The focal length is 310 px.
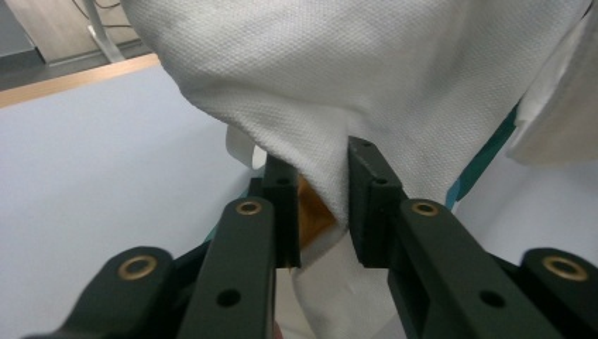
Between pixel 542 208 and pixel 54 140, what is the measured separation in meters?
0.523

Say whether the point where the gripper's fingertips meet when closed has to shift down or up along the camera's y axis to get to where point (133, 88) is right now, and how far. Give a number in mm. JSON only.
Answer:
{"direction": "up", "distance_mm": 96}

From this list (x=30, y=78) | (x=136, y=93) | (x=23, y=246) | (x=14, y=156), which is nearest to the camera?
(x=23, y=246)

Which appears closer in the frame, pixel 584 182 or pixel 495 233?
pixel 495 233

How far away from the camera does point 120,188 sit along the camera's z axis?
0.282 metres

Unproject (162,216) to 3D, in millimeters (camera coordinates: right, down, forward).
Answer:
(-120, 41, 269)

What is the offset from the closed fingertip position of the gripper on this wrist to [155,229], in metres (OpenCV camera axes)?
(-0.127, 0.056, 0.153)

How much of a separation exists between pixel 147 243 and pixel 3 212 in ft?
0.404

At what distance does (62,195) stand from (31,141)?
8.4 centimetres

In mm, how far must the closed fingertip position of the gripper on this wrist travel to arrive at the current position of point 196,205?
203

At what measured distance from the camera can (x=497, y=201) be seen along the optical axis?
33.3 cm

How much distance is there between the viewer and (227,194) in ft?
0.963

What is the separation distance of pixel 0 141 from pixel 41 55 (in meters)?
1.495

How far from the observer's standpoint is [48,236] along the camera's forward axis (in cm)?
24.5

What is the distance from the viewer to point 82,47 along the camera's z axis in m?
1.552

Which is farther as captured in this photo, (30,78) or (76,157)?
(30,78)

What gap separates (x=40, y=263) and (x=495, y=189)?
0.437 metres

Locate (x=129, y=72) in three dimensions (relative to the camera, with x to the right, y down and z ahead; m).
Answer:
(-0.221, -0.126, 0.394)

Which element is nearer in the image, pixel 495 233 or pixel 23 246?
pixel 23 246

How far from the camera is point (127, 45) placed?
5.355 ft

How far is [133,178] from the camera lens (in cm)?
29.0

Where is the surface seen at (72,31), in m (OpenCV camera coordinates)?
(-1.209, -0.736, 1.620)

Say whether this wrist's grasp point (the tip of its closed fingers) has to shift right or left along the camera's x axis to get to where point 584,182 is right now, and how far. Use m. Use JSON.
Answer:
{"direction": "right", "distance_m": 0.346}

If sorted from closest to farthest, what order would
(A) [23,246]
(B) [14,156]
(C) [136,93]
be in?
(A) [23,246]
(B) [14,156]
(C) [136,93]

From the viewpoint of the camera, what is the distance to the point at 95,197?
10.74 inches

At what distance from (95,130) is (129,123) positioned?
0.033 metres

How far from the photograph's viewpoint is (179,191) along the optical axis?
0.288 metres
